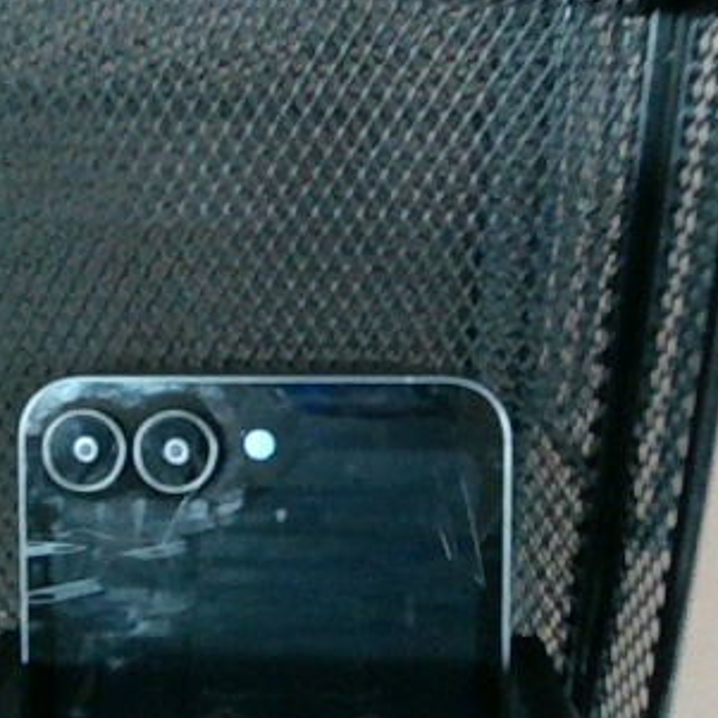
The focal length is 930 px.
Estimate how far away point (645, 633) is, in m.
0.15
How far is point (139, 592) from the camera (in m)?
0.14
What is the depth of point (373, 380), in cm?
13.6
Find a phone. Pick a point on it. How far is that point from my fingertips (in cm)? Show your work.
Where the fingertips would meet: pixel (279, 671), depth ≈ 16.4 cm
Phone: pixel (268, 559), depth ≈ 13.6 cm
Ahead = object depth − fingertip depth = 13.6 − 16.4 = -2.8 cm
Right of the fingertips ≈ 0.0 cm
Down from the fingertips ≈ -2.7 cm
Distance = √(ahead² + right² + down²) = √((-2.8)² + 0.0² + (-2.7)²) = 3.9 cm
